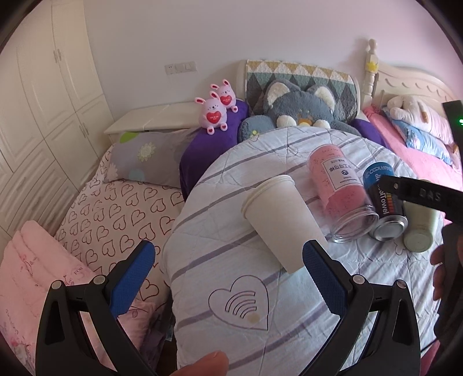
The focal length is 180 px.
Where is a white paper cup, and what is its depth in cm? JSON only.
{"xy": [275, 209], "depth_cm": 17.1}
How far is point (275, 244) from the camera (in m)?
0.169
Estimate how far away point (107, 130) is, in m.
1.182
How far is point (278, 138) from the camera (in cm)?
35.7
